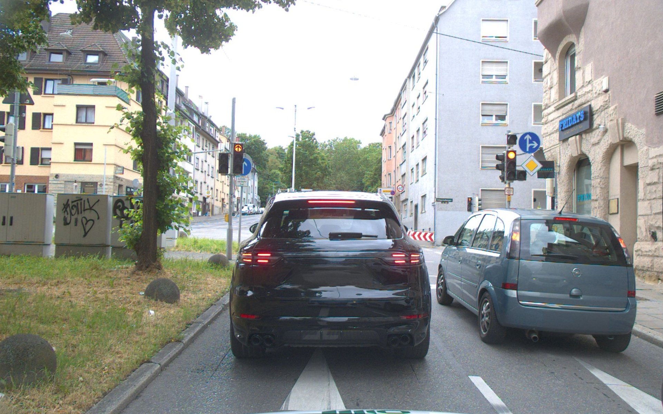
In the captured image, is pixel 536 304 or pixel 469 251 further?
pixel 469 251

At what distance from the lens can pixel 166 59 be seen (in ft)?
32.2

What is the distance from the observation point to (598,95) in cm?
1449

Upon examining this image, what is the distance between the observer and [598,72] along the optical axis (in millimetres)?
14572

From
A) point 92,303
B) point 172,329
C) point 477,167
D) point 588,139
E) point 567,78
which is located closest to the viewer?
point 172,329

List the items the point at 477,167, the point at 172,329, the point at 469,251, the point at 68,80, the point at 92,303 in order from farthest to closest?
1. the point at 68,80
2. the point at 477,167
3. the point at 469,251
4. the point at 92,303
5. the point at 172,329

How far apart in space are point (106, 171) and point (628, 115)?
41931 mm

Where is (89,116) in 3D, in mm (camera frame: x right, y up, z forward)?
(-20743, 7011, 46857)

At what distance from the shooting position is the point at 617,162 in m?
13.9

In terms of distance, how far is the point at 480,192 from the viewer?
36.2m

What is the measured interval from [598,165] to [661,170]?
109 inches

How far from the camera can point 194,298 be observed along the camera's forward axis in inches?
327

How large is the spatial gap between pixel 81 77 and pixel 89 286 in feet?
155

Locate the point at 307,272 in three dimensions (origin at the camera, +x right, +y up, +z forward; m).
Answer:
(-0.25, -0.57, 4.79)

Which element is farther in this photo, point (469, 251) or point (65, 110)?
point (65, 110)

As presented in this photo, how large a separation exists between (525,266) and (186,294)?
5.01 meters

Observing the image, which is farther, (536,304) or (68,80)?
(68,80)

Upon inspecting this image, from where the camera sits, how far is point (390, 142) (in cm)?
6494

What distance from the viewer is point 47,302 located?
6.75 meters

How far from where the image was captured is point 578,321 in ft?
20.1

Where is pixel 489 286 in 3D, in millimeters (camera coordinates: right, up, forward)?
(1874, -975, 6836)

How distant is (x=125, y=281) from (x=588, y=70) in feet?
42.0

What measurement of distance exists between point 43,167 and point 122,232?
45258mm
